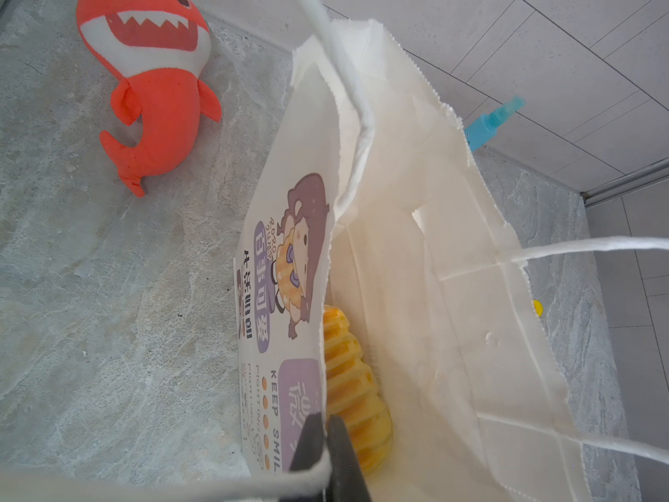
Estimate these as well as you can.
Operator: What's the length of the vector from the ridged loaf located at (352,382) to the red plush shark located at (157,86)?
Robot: About 0.332 meters.
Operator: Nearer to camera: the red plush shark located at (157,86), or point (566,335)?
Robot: The red plush shark located at (157,86).
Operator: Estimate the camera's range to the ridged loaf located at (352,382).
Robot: About 0.198 meters.
